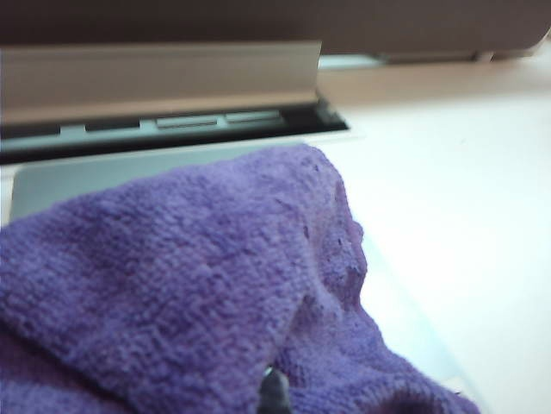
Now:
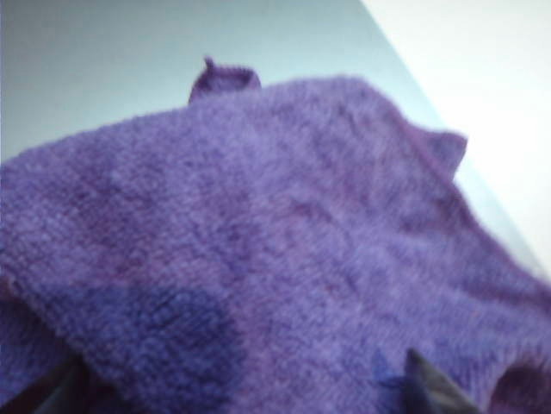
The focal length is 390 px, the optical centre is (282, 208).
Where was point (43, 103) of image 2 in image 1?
hidden
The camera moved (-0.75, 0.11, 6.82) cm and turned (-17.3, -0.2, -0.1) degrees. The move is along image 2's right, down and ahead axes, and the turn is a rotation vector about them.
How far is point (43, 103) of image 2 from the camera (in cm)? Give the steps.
Same point in image 1: hidden, so can't triangulate
Estimated depth ≈ 17.3 cm
